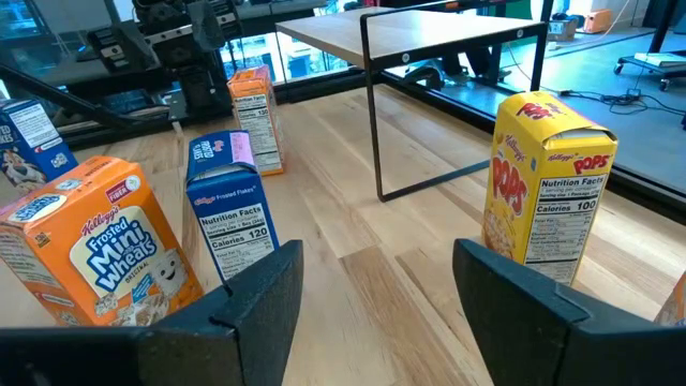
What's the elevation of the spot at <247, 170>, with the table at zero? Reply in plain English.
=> Its height is 4.8in.
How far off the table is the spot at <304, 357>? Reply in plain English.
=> It's 0.0in up.
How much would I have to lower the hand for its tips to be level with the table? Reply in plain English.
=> I'd estimate 5.4in.
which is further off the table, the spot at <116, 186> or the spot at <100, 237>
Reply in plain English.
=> The spot at <116, 186> is higher.
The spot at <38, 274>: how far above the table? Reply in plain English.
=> It's 3.6in up.
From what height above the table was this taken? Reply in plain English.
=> It's 8.4in up.
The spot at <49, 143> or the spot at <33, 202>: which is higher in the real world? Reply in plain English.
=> The spot at <33, 202> is higher.
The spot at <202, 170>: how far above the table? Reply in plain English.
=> It's 5.0in up.
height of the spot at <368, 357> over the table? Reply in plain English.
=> It's 0.0in up.
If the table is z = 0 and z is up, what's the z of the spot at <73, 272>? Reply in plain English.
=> It's 3.5in up.
